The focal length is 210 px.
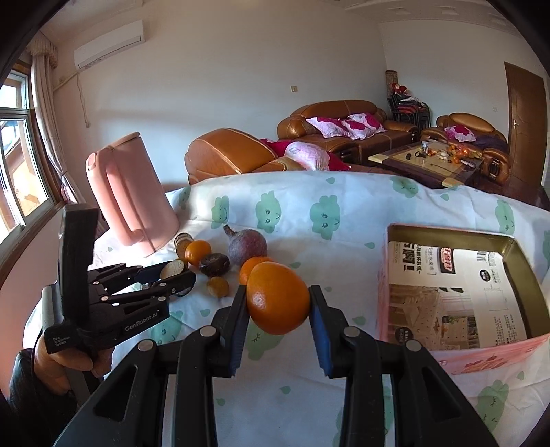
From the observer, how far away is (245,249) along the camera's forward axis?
0.237 metres

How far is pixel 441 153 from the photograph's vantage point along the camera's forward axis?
1338 millimetres

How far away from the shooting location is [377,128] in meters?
2.388

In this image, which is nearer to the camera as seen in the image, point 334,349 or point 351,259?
point 334,349

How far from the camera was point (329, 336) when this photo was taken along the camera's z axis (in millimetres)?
75

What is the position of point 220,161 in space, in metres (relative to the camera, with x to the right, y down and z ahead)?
(-0.334, -0.442, 1.153)

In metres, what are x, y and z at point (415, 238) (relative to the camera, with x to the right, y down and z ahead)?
(0.159, 0.002, 0.208)

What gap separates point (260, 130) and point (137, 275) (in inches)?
99.75

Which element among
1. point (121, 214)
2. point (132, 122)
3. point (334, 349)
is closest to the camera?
point (334, 349)

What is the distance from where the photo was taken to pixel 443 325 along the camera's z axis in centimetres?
14.1

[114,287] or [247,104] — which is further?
[247,104]

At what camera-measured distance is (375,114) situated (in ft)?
8.804

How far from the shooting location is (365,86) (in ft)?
9.143

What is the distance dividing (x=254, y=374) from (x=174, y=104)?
2389 millimetres

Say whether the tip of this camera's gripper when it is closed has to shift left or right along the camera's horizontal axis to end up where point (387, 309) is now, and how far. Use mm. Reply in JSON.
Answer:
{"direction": "right", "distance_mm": 78}

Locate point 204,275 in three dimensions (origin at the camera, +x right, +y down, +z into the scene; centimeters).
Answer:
(-9.7, 5.1, 26.5)

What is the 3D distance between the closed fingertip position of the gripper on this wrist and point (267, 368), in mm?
79

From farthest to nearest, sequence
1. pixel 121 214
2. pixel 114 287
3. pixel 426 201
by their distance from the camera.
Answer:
1. pixel 121 214
2. pixel 426 201
3. pixel 114 287

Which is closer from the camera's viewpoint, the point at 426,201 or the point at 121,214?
the point at 426,201

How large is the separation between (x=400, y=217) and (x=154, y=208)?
38.7 centimetres

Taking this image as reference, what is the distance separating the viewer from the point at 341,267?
23.4 cm

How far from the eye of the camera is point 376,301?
188 millimetres

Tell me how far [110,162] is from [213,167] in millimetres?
1122

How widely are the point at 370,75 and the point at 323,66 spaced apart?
1180 millimetres

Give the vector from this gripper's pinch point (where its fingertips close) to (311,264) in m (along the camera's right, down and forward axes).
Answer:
(0.039, -0.003, 0.117)

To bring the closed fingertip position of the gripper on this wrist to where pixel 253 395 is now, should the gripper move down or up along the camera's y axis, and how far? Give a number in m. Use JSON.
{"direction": "down", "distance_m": 0.092}

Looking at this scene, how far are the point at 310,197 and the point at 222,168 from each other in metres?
1.033
